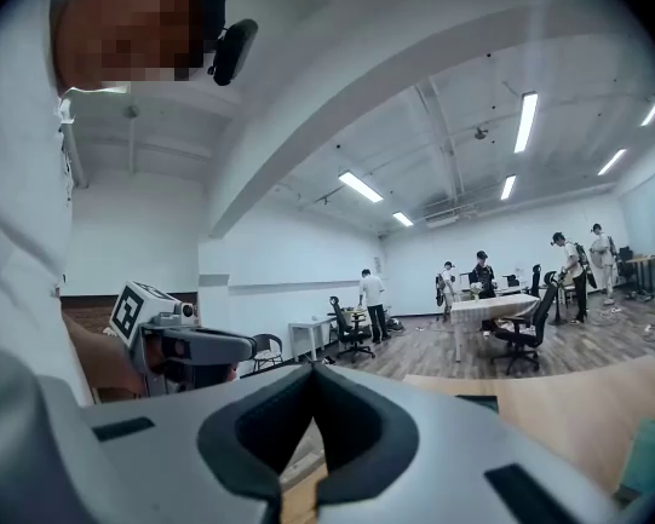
The z-distance from the camera to point x=189, y=176 is 6.8 feet.
Of point x=300, y=300 and point x=434, y=223, the one nearer the lens is point x=300, y=300.
Seen from the camera, of point x=328, y=171 and point x=335, y=255 the further one is point x=335, y=255.
The image puts point x=348, y=150 at a depth of 8.8 feet.
Point x=258, y=314 appears at a camera distance of 8.8 feet.
